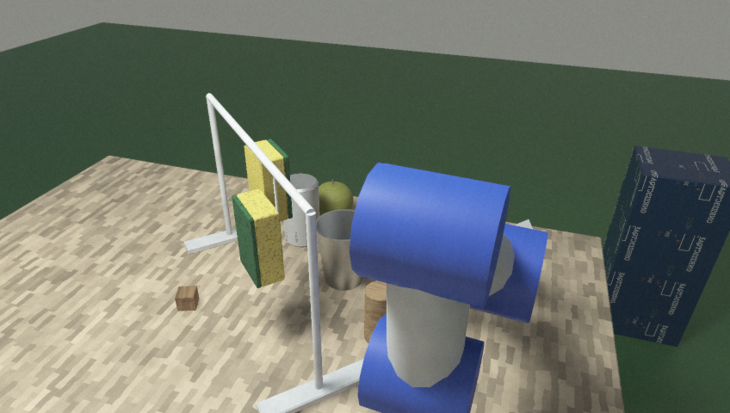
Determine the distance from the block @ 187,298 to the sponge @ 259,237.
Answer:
about 8.9 inches
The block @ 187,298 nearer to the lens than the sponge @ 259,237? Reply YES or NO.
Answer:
NO
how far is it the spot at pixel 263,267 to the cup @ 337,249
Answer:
about 6.1 inches
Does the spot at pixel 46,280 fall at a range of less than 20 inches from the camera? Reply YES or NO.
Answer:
NO
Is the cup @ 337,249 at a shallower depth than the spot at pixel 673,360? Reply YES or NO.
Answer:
YES
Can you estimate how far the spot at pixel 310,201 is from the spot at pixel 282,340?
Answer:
about 10.0 inches
